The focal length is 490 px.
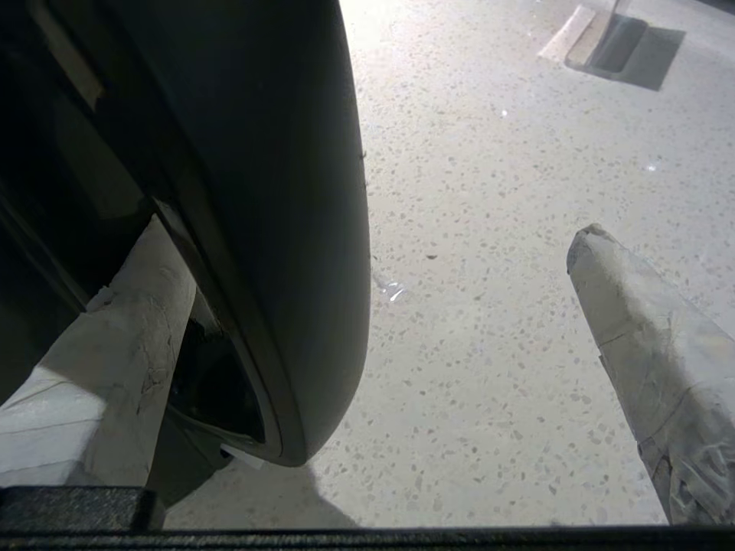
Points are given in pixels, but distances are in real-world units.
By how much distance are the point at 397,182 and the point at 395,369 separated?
13.1 cm

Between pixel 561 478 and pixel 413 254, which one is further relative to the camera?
pixel 413 254

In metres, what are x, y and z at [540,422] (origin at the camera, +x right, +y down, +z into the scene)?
(0.081, 0.068, 0.235)

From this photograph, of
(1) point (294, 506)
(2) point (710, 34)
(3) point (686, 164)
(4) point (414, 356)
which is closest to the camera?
(1) point (294, 506)

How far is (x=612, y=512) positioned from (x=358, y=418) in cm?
11.5

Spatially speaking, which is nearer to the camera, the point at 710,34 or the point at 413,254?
the point at 413,254

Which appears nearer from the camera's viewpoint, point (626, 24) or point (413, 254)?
point (413, 254)

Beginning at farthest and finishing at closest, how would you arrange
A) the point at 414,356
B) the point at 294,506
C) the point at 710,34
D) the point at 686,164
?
the point at 710,34, the point at 686,164, the point at 414,356, the point at 294,506

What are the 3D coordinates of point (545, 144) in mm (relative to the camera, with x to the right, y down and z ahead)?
(125, -93, 355)

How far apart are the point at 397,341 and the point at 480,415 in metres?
0.053

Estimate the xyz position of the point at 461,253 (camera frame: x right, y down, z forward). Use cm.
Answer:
(5.4, -1.3, 29.2)

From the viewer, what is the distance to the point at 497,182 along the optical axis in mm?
330

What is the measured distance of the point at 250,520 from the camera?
202 mm

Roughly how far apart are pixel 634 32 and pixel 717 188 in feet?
0.646

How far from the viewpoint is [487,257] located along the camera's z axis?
29.1 centimetres

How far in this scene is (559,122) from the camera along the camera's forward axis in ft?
1.217

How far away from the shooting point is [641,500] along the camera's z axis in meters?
0.218

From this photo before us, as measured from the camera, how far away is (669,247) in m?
0.303

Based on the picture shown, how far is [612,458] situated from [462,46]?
1.110ft

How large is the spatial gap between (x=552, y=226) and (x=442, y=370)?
0.123 m

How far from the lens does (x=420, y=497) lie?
213 mm

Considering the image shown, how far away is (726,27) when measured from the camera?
46.4cm

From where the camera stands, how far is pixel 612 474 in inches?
8.81
